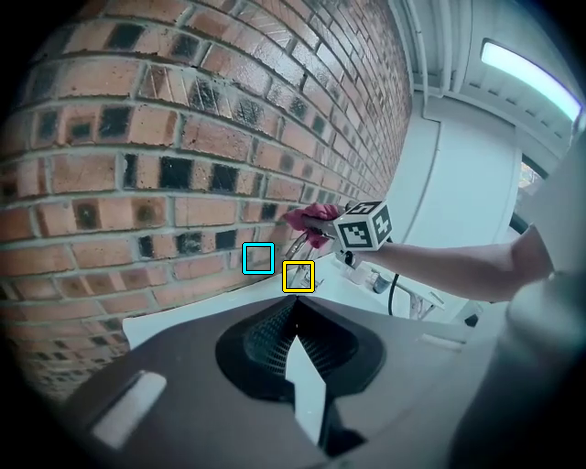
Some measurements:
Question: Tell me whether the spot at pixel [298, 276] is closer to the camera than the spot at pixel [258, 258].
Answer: no

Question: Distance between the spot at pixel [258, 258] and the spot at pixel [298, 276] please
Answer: Somewhere around 6.3in.

